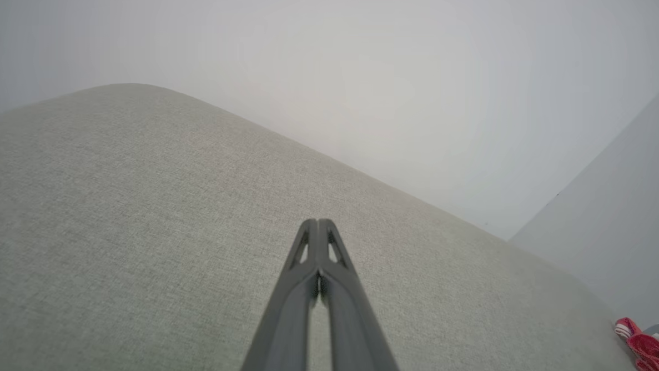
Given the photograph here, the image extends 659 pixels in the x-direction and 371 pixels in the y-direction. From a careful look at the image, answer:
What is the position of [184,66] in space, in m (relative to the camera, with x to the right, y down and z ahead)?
(-0.337, -0.277, 0.610)

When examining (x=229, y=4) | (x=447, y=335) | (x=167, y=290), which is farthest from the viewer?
(x=229, y=4)

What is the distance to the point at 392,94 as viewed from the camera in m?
0.629

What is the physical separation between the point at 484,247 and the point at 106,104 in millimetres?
608

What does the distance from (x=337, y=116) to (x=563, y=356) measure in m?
0.567

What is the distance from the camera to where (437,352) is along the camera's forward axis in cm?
24.7

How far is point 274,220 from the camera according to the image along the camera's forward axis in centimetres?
28.6

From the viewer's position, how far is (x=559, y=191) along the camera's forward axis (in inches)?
29.22

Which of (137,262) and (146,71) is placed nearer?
(137,262)

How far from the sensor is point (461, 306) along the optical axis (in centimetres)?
30.4

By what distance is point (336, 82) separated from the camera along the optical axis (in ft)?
2.032

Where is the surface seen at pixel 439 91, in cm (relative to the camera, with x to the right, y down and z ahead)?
(25.3, -21.6, 62.1)

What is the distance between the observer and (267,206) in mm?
299

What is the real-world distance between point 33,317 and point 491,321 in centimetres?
40.0

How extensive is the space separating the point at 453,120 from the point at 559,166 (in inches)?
12.88

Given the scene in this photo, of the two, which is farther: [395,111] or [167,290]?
[395,111]

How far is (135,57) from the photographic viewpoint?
603 mm

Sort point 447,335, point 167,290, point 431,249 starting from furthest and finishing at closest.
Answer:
point 431,249 > point 447,335 > point 167,290

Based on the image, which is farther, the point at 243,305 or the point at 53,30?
the point at 53,30

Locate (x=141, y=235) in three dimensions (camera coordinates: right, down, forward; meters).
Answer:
(-0.151, 0.040, 0.213)

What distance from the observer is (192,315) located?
0.187 metres

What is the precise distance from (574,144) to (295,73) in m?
0.713

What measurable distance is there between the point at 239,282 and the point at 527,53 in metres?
0.710
